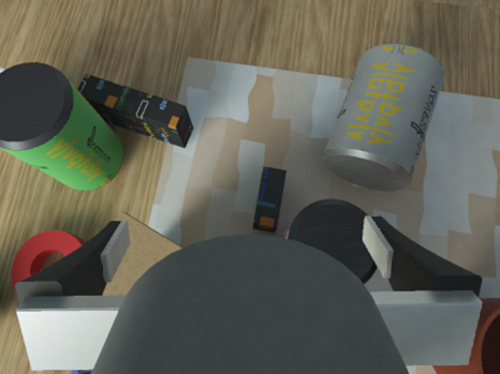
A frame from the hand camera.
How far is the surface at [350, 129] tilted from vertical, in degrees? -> 45°
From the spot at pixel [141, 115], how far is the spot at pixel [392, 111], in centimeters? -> 20.5 cm
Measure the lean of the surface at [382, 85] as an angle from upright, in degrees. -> 66°
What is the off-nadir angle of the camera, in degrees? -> 14°
